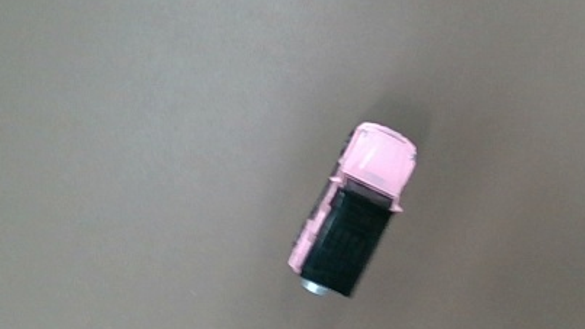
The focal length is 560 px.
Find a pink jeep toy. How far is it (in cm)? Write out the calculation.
Location: (336, 244)
Opposite edges: (321, 194), (384, 227)
Size in the image = sqrt((384 - 321)**2 + (227 - 194)**2) = 71 px
Actual size ~ 5.5 cm
Distance = focal length * actual size / size in the image = 560 * 5.5 / 71 = 43.4 cm
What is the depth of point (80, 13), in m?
0.39
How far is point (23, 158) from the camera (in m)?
0.40
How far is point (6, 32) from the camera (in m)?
0.39
